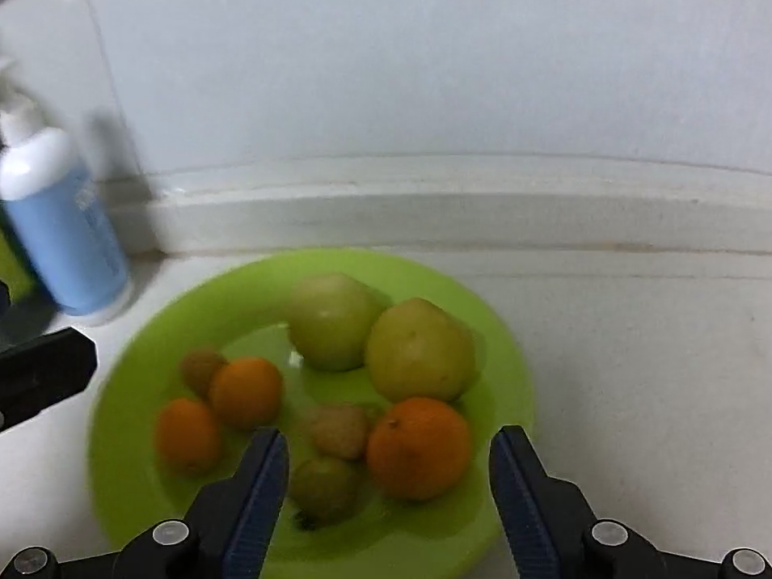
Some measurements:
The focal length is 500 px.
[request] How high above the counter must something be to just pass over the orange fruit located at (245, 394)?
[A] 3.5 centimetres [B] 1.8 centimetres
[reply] A
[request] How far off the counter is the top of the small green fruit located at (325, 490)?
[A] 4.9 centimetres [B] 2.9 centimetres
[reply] B
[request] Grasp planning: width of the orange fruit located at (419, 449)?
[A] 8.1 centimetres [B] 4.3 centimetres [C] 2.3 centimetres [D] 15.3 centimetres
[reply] B
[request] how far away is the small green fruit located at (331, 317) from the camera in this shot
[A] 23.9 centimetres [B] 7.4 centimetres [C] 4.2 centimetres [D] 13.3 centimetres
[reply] A
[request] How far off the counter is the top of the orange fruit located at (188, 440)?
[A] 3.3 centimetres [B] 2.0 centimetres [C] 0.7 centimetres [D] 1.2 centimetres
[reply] A
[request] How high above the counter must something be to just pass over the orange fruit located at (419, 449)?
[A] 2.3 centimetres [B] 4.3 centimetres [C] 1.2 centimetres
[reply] B
